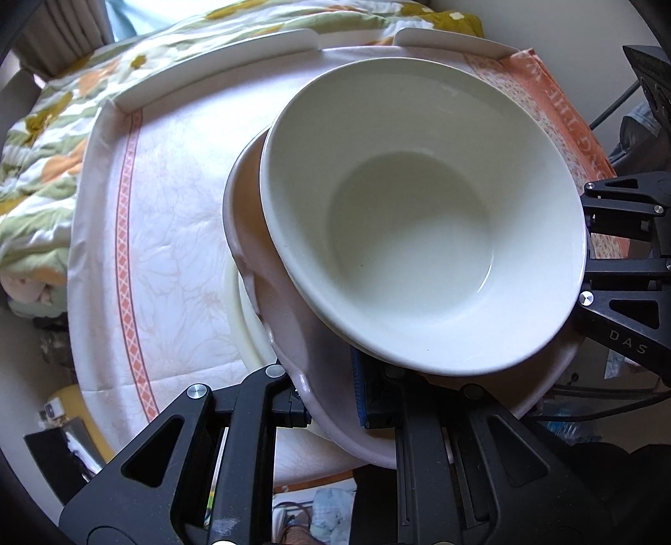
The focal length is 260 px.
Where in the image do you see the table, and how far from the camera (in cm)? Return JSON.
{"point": [168, 235], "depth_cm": 17}
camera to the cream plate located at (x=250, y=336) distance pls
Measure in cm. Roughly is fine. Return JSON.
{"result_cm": 13}
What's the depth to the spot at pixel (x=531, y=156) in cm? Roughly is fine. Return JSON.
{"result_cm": 8}
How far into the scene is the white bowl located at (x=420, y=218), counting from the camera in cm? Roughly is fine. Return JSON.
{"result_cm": 11}
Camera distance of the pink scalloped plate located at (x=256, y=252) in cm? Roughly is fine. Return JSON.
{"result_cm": 8}
